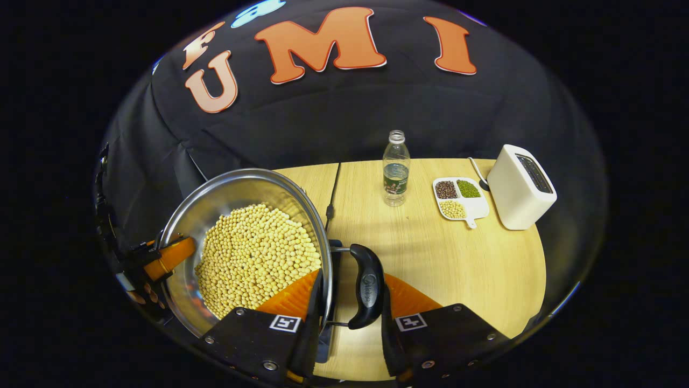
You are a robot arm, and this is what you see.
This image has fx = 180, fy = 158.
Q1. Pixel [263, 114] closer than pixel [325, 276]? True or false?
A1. false

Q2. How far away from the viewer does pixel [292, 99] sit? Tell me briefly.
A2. Roughly 45.9 centimeters from the viewpoint.

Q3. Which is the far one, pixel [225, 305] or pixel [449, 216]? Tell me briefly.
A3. Farther: pixel [449, 216]

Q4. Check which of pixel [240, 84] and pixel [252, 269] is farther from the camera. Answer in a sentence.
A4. The farther one is pixel [240, 84].

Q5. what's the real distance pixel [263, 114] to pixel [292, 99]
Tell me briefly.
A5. Approximately 13.3 centimeters.

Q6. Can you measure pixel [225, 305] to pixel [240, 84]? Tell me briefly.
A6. Around 67.6 centimeters, point to point.

